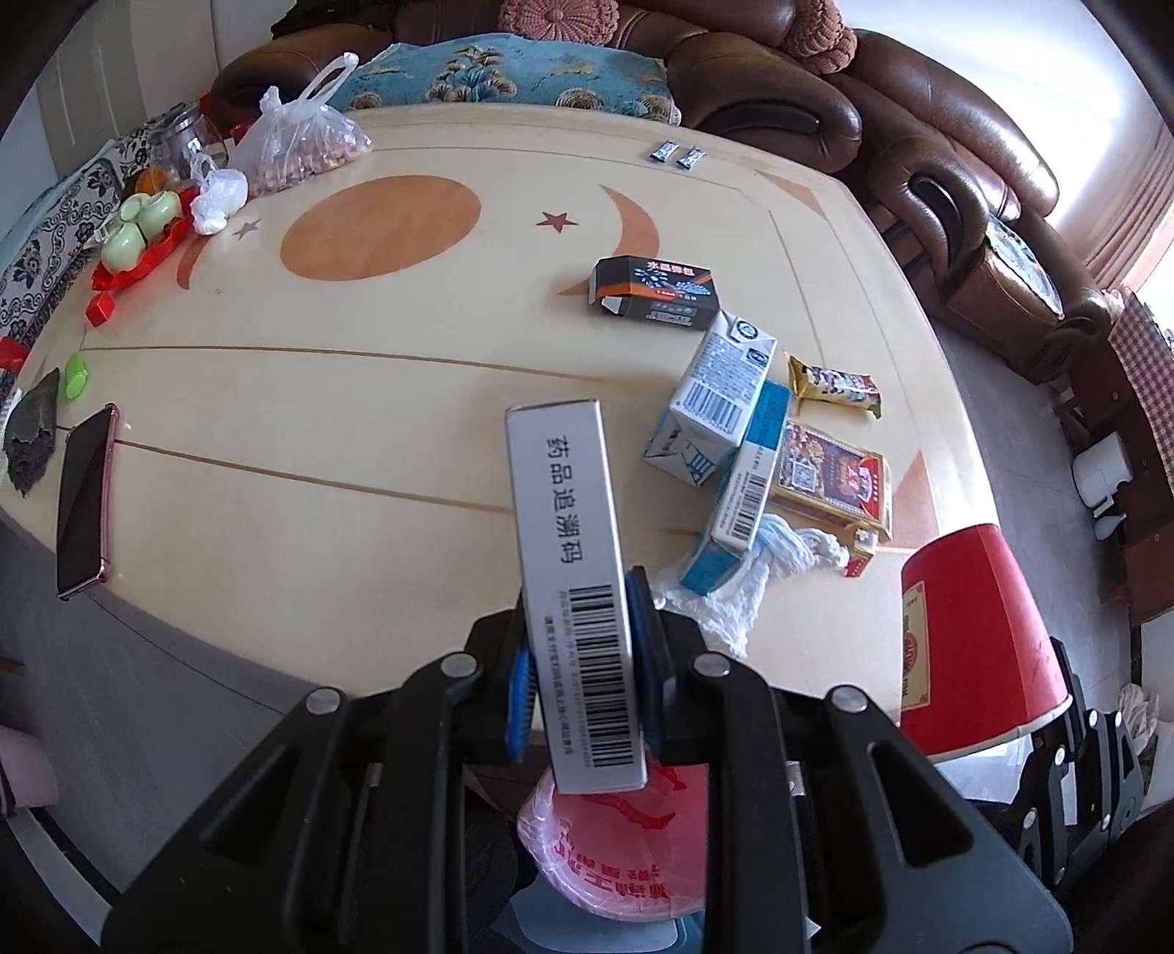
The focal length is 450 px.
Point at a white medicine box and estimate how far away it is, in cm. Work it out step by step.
Location: (569, 557)
Opposite edges: (525, 604), (626, 592)
Size in the image = √((626 − 525)² + (604 − 592)²) = 102 px
Actual size ≈ 2.0 cm
Distance = focal length × actual size / size in the image = 450 × 2.0 / 102 = 8.8 cm
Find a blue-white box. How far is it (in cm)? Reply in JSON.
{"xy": [742, 492], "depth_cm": 19.8}
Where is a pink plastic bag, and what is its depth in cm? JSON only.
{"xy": [624, 843], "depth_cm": 43.1}
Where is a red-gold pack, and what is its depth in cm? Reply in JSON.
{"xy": [837, 473], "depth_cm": 26.4}
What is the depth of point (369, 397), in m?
0.27
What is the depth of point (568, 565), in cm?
8.6
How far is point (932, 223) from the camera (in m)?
0.87
